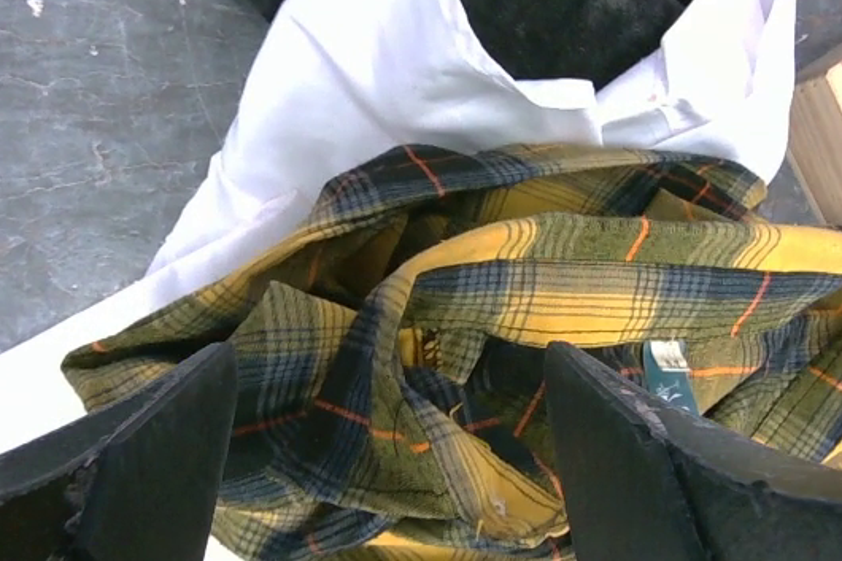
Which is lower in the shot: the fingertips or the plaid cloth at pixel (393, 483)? the plaid cloth at pixel (393, 483)
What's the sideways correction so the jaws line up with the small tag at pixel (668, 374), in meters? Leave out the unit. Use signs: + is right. 0.095
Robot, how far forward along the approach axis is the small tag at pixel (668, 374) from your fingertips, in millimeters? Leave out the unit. 28
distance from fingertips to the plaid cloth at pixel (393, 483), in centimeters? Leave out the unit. 4.7
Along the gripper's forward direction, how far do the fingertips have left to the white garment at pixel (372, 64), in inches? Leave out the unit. 5.4
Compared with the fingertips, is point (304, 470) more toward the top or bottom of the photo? bottom
